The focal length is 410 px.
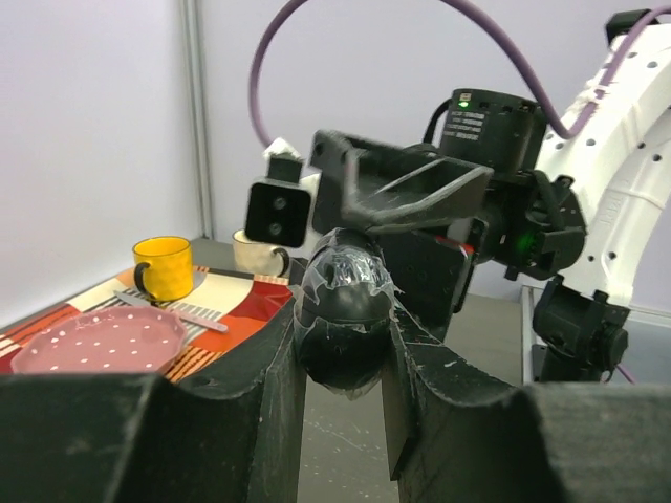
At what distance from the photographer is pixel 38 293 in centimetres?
66.2

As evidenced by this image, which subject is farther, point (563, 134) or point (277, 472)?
point (563, 134)

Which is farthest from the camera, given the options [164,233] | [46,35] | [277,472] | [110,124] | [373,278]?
[164,233]

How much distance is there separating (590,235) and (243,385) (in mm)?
447

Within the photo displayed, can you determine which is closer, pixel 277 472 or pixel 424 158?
pixel 277 472

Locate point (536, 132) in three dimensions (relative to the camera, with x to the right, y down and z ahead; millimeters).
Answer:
(128, -78, 267)

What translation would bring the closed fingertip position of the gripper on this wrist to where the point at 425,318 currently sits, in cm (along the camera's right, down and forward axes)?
(4.1, 1.4, 5.5)

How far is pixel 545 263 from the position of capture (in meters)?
0.292

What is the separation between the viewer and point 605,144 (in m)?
0.316

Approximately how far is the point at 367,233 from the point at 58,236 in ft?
2.383

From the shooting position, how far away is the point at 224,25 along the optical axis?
0.835 metres

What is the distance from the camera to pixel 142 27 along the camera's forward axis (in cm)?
75.6

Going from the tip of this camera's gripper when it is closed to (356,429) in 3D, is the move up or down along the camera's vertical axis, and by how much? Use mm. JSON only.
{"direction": "down", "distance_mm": 174}

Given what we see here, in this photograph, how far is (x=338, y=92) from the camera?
786mm

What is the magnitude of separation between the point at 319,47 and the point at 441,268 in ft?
2.316

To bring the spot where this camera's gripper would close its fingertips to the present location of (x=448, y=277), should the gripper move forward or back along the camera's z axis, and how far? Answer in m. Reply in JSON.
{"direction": "forward", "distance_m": 0.043}

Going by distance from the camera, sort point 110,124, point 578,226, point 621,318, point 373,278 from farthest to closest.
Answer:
point 110,124, point 621,318, point 578,226, point 373,278

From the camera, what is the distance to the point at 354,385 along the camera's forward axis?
0.111m

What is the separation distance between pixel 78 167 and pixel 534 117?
71.7 cm

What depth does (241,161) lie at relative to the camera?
36.50 inches

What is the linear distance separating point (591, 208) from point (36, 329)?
0.689 meters

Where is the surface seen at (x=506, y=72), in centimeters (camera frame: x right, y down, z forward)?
(27.2, -29.4, 66.7)

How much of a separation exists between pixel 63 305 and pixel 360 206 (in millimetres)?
660

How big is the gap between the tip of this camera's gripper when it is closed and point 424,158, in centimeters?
8.5

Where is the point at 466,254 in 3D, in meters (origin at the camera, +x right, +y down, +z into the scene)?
(0.058, 0.001, 0.188)

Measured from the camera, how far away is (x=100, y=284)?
2.505 ft

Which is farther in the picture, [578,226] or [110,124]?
[110,124]
